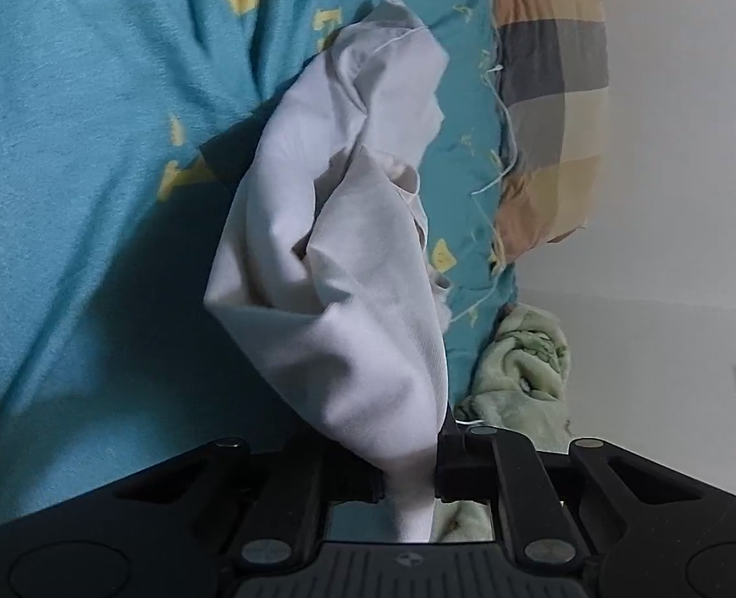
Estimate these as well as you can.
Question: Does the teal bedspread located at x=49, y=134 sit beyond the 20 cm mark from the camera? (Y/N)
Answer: N

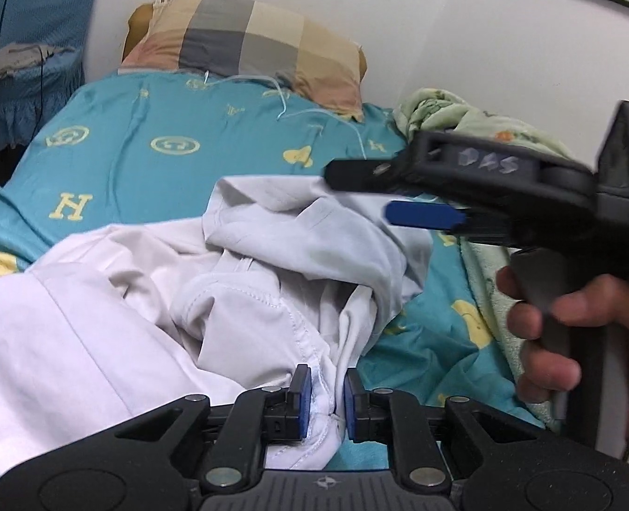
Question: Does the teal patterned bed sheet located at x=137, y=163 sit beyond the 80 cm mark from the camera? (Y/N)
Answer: N

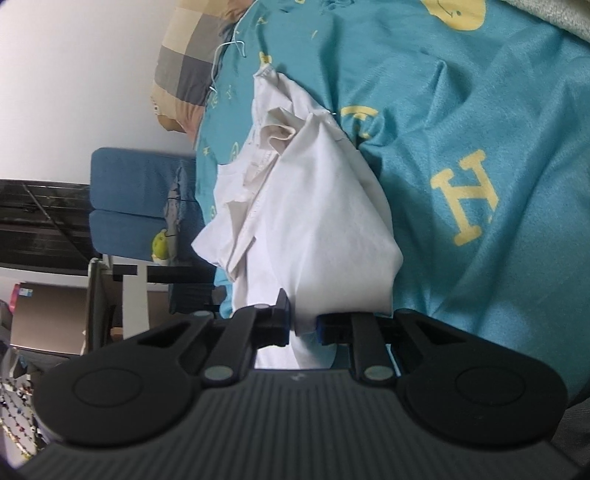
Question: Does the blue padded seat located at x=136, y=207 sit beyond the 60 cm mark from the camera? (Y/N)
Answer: Y

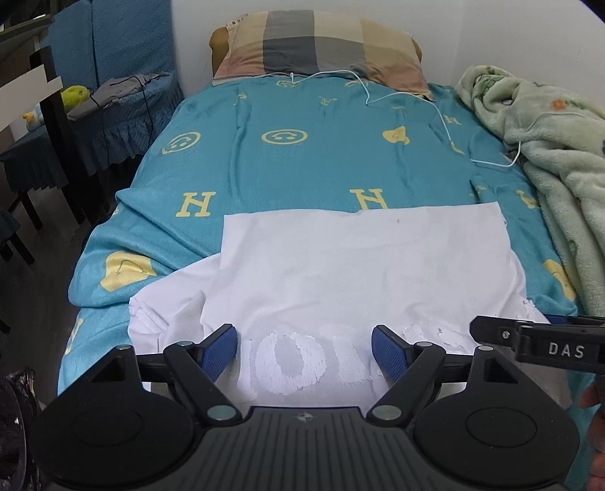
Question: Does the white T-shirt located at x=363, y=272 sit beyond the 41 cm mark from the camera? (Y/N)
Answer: N

